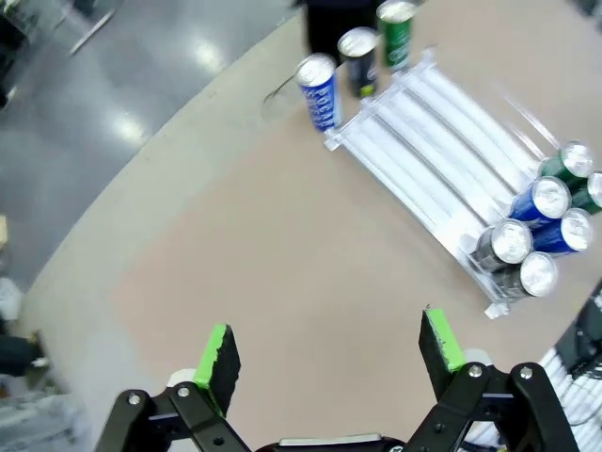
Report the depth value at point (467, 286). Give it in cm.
~45.5 cm.
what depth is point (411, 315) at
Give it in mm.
~464 mm.
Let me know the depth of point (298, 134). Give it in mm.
~557 mm.
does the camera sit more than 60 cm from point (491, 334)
No.
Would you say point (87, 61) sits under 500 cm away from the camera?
Yes.
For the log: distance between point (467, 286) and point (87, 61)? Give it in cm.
~295.3 cm.
